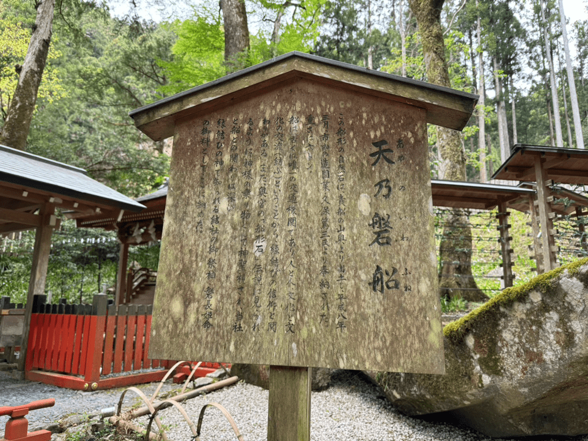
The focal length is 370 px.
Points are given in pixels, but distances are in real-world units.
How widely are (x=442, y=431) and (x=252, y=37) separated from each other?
39.1 feet

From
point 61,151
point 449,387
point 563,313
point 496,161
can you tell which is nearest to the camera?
point 563,313

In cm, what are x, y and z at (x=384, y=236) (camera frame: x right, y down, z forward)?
(55, 9, 222)

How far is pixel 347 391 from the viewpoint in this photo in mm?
5004

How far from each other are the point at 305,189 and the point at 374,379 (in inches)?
134

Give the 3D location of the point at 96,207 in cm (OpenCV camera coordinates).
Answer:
(-396, -26, 738)

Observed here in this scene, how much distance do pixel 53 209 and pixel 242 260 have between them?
6567 mm

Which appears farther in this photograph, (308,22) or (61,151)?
(61,151)

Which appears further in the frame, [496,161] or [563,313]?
[496,161]

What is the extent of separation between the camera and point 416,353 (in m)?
2.04

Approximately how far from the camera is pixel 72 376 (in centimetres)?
604

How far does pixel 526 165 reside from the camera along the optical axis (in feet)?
24.8

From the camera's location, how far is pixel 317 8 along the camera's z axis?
11672 mm

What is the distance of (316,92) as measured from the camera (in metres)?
2.49

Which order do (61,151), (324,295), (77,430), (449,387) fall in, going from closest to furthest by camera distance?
(324,295) < (449,387) < (77,430) < (61,151)

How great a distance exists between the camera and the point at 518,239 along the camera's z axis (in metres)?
15.8

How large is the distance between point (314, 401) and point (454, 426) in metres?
1.69

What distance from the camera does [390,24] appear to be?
24578 mm

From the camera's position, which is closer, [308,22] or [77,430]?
[77,430]

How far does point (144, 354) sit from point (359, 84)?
633cm

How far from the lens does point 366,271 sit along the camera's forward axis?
2168mm

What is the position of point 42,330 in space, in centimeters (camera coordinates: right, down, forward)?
(-455, 199, 667)

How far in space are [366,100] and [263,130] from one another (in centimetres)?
72
